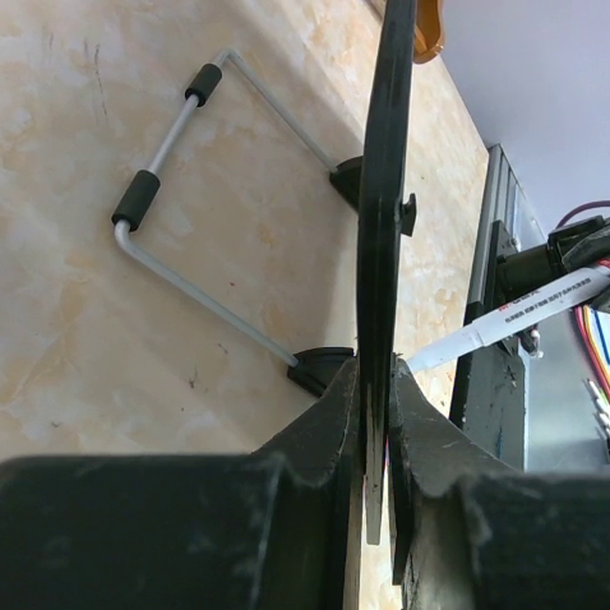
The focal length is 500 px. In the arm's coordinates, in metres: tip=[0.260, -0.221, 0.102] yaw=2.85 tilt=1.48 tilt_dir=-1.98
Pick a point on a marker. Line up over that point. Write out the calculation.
Marker: at (557, 300)
Spot straight below the gripper: (190, 428)
Gap right in the image ~ 0.041 m
Gap up in the image ~ 0.028 m
Image right, in the arm's axes = (cos(yaw), sin(yaw)) = (cos(2.85), sin(2.85)) = (-0.958, 0.287)
Image up, in the arm's axes = (-sin(yaw), cos(yaw)) = (-0.287, -0.958)
Move = gap right * image right + gap up * image up = 0.041 * (-0.958, 0.287) + 0.028 * (-0.287, -0.958) = (-0.047, -0.015) m
Target = tip + move = (0.260, -0.221) + (-0.047, -0.015) = (0.213, -0.236) m
Distance to move = sqrt((-0.047)**2 + (-0.015)**2) = 0.049 m
Lined up before moving (within 0.02 m)? 0.049 >= 0.02, so no
